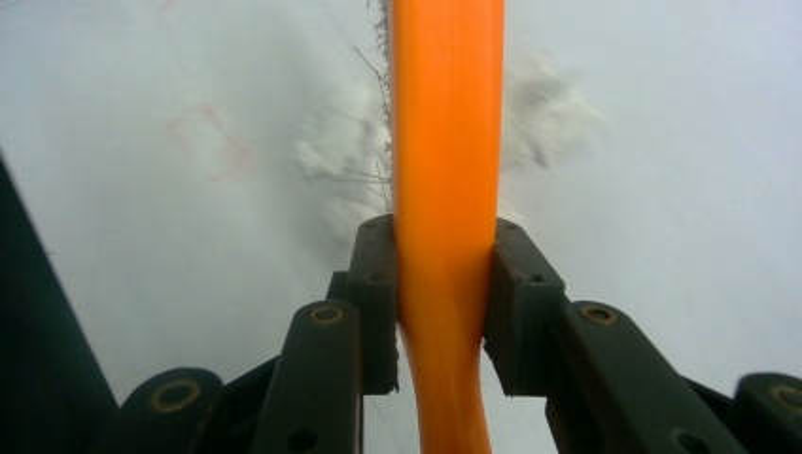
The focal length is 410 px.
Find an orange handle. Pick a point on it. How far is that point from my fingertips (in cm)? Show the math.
Where the fingertips would meet: at (432, 250), depth ≈ 11.2 cm
Orange handle: at (447, 33), depth ≈ 7.8 cm
Forward = object depth − fingertip depth = 7.8 − 11.2 = -3.4 cm
Right of the fingertips ≈ 0.0 cm
Down from the fingertips ≈ -4.3 cm
Distance = √(forward² + right² + down²) = √((-3.4)² + 0.0² + (-4.3)²) = 5.5 cm
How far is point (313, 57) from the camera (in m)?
0.248
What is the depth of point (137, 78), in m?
0.238
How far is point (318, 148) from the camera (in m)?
0.236
